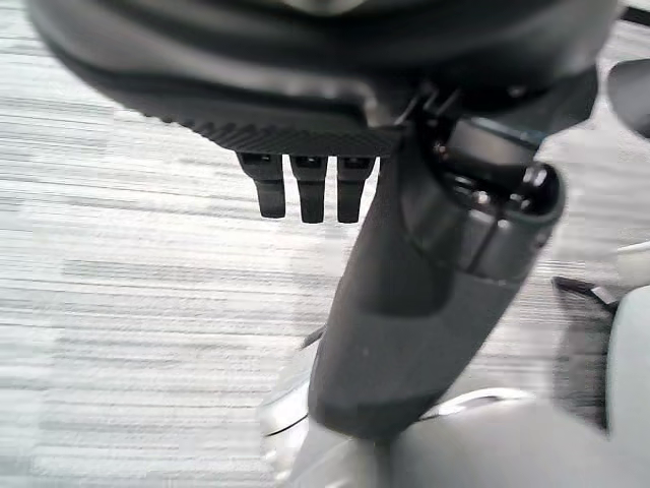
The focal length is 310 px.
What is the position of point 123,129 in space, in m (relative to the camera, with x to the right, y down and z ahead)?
(-0.444, -0.258, 0.641)

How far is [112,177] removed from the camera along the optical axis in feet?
2.023

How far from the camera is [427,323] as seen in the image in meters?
0.067

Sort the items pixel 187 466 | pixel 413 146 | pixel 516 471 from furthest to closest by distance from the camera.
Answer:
pixel 187 466 > pixel 516 471 > pixel 413 146

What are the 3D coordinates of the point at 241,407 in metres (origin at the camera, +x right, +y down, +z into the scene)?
(-0.173, 0.270, 0.550)

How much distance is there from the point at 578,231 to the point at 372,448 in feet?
2.544

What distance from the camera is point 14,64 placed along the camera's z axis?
2.125 ft

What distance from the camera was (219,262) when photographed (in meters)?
0.602

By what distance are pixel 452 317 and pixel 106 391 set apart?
675 mm

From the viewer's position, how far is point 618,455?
10.1 cm

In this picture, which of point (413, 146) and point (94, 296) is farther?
point (94, 296)

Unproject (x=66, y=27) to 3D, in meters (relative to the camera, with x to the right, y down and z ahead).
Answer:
(-0.039, -0.033, 0.044)

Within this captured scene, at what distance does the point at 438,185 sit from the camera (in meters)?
0.054

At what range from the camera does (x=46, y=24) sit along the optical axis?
4.5 centimetres

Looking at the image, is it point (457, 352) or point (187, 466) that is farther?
point (187, 466)

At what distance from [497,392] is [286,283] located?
1.645ft

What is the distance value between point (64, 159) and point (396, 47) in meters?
0.810

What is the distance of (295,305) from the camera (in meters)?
0.595

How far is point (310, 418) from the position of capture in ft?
0.397

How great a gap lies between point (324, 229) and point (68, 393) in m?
0.533

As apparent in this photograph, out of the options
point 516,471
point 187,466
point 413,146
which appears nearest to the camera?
point 413,146

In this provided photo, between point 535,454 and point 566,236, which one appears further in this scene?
point 566,236

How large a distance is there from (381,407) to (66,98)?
883mm
